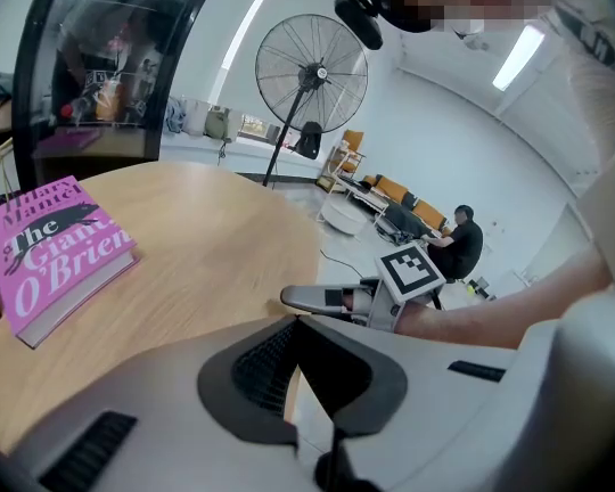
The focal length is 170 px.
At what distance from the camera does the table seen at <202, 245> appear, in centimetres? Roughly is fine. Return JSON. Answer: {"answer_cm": 23}
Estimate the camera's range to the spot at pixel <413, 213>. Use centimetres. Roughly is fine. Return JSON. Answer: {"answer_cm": 261}
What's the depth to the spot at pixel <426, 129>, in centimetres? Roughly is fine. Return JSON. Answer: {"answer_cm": 224}
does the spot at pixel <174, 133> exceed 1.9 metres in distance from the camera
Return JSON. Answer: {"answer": false}
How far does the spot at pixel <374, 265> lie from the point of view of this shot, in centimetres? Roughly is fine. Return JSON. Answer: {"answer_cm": 142}
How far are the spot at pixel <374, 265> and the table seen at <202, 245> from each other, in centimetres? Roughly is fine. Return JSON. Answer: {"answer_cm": 140}
